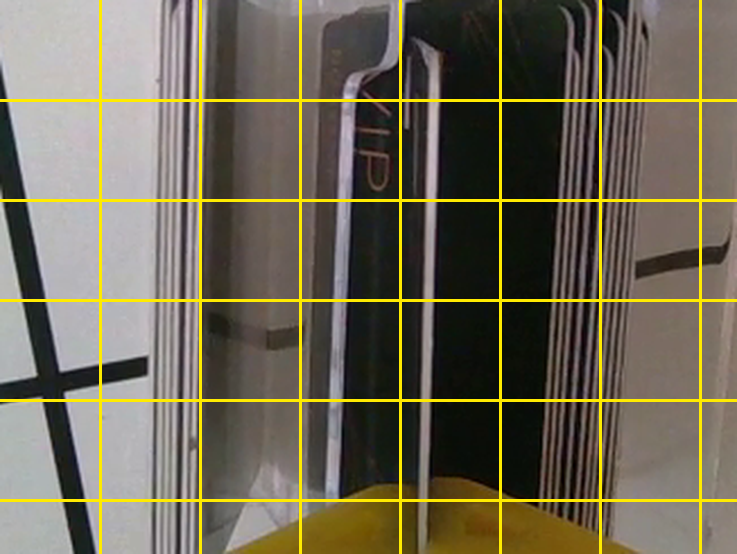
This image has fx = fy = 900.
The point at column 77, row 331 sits 167 mm from the camera.
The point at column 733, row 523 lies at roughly 209 mm from the camera.
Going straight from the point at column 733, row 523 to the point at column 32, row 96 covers 177 mm.
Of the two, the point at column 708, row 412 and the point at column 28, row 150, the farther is the point at column 708, row 412.
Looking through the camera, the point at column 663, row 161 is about 186 mm away.
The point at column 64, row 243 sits 164 mm from the camera.
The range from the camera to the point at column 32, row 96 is 157 mm.
